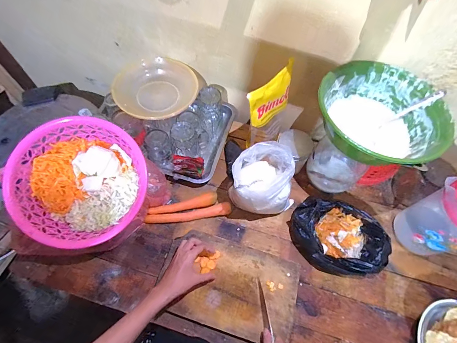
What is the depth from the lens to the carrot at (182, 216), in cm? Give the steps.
Opposite edges: (144, 222), (231, 208)
Physical size parallel to the image plane ~ 22.0 cm
Size in the image = sqrt((231 - 144)**2 + (222 - 208)**2) = 88 px
Focal length ~ 260 px
Depth = focal length * physical size / size in the image = 260 * 22.0 / 88 = 65.0 cm
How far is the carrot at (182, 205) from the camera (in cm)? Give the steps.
Opposite edges: (148, 214), (217, 195)
Physical size parallel to the image plane ~ 18.0 cm
Size in the image = sqrt((217 - 148)**2 + (214 - 195)**2) = 72 px
Depth = focal length * physical size / size in the image = 260 * 18.0 / 72 = 65.0 cm
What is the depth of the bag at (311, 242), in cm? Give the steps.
Opposite edges: (290, 238), (390, 238)
Physical size parallel to the image plane ~ 23.8 cm
Size in the image = 390 - 290 = 100 px
Depth = focal length * physical size / size in the image = 260 * 23.8 / 100 = 61.9 cm
